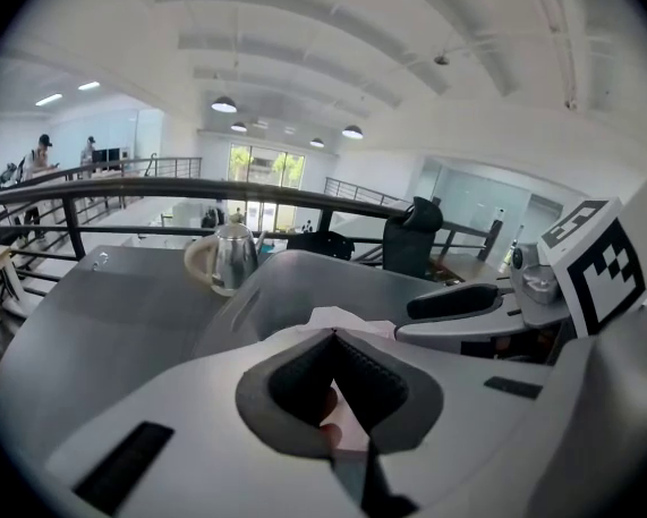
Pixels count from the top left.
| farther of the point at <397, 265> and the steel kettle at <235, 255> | The point at <397, 265> |
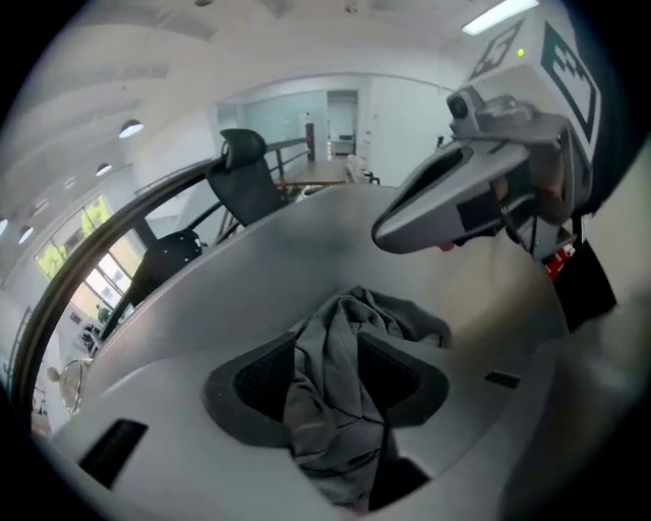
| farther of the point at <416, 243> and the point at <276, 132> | The point at <276, 132> |
